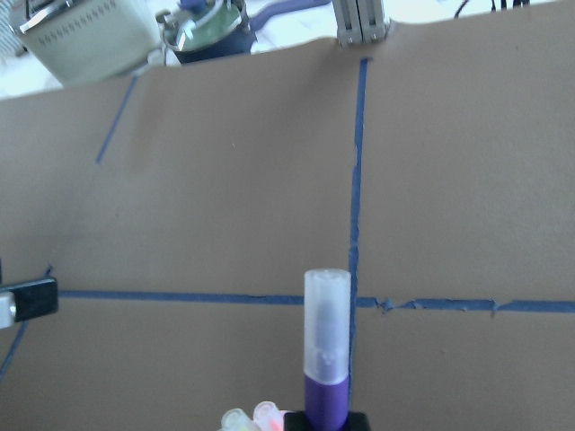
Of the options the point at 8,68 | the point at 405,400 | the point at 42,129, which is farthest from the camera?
the point at 8,68

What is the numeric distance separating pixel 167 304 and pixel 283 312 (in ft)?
0.450

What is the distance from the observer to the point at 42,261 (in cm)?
55.7

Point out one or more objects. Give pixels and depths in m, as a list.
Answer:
- purple pen (325, 358): 0.132 m

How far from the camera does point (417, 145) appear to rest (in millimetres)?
471

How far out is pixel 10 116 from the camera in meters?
0.791

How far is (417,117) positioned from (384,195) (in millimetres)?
114

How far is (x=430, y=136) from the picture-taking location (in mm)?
471

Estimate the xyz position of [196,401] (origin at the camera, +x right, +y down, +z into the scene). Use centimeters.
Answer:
(-8.7, 17.8, 39.2)

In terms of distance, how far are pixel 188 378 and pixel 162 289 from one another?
110 millimetres

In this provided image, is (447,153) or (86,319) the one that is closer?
(447,153)

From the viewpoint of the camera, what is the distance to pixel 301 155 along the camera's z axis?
0.516 meters

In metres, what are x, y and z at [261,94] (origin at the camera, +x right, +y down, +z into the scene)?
(-0.039, -0.172, 0.599)

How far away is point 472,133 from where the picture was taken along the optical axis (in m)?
0.457

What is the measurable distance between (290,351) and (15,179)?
0.564 meters

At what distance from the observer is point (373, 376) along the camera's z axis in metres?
0.358

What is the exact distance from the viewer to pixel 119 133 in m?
0.657

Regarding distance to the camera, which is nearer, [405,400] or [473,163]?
[405,400]
